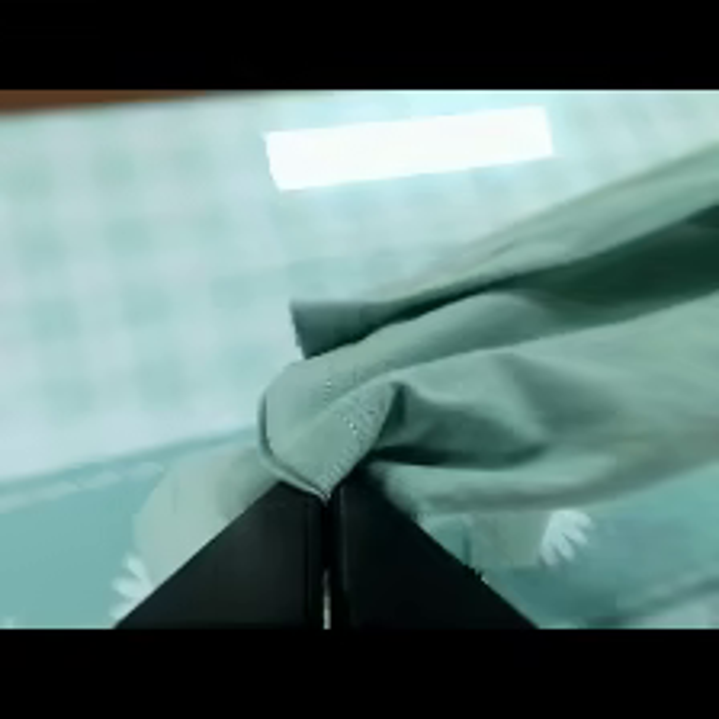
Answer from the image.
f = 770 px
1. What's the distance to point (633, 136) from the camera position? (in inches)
Roughly 36.1 inches from the viewpoint.
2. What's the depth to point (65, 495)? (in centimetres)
Maybe 60.1 centimetres.
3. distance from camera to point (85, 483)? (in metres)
Around 0.609 metres.
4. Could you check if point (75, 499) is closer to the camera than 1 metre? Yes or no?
Yes.
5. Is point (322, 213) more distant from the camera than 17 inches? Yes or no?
Yes.
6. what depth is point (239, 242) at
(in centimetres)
About 73.3 centimetres from the camera.
